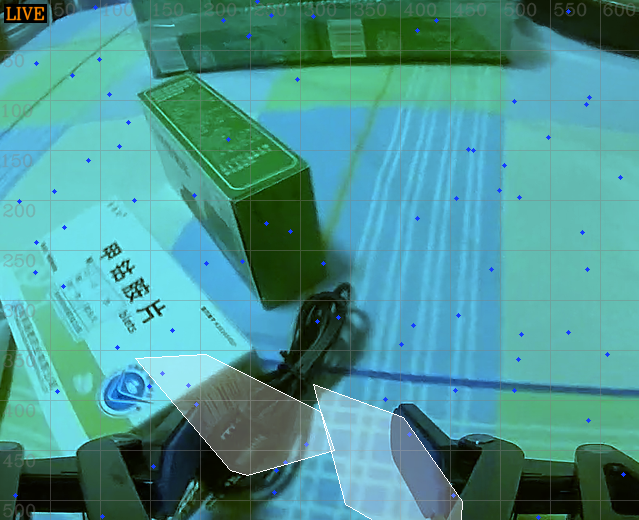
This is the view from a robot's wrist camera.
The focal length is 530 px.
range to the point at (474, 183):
25 centimeters
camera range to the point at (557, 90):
30 centimeters
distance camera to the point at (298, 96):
33 centimeters
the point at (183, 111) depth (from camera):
22 centimeters
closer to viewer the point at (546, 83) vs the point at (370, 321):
the point at (370, 321)
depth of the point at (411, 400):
17 centimeters
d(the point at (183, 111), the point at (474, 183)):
14 centimeters
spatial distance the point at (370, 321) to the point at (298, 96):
18 centimeters
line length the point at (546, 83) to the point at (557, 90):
1 centimeter
